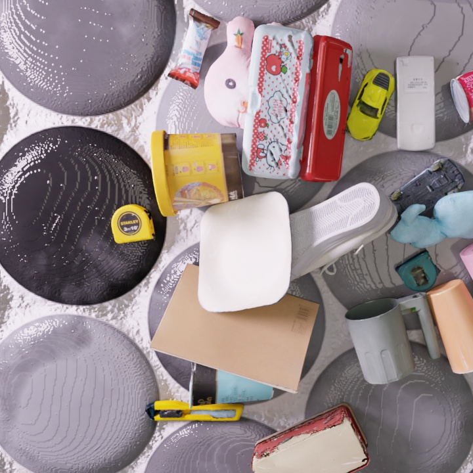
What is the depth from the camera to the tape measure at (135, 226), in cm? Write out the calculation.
Opposite edges: (110, 223), (153, 224)
Physical size across the view ≈ 6.4 cm
Apparent size = √((153 − 110)² + (224 − 223)²) = 43 px
Focal length ≈ 600 px
Depth = focal length × physical size / apparent size = 600 × 6.4 / 43 = 89.3 cm
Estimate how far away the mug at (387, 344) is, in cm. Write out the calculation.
Opposite edges: (379, 298), (402, 378)
Physical size across the view ≈ 12.2 cm
Apparent size = √((402 − 379)² + (378 − 298)²) = 83 px
Depth = focal length × physical size / apparent size = 600 × 12.2 / 83 = 88.2 cm
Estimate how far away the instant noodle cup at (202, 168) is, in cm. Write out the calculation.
Opposite edges: (152, 173), (241, 173)
Physical size across the view ≈ 12.4 cm
Apparent size = 241 − 152 = 89 px
Depth = focal length × physical size / apparent size = 600 × 12.4 / 89 = 83.6 cm
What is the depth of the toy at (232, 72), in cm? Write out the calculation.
Opposite edges: (237, 16), (227, 126)
Physical size across the view ≈ 15.7 cm
Apparent size = √((237 − 227)² + (126 − 16)²) = 110 px
Depth = focal length × physical size / apparent size = 600 × 15.7 / 110 = 85.6 cm
